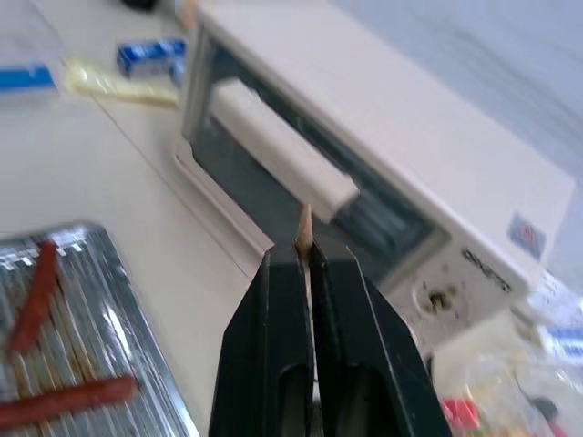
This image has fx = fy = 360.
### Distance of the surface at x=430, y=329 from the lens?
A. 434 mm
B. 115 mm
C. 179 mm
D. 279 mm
D

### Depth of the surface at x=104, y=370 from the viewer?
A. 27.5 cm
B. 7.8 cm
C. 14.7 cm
A

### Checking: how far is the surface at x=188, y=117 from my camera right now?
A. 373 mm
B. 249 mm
A

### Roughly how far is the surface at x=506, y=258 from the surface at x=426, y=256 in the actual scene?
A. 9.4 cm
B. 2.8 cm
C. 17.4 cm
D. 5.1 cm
D

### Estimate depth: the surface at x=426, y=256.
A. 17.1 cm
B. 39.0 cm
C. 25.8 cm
C

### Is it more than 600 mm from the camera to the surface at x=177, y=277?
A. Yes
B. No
B

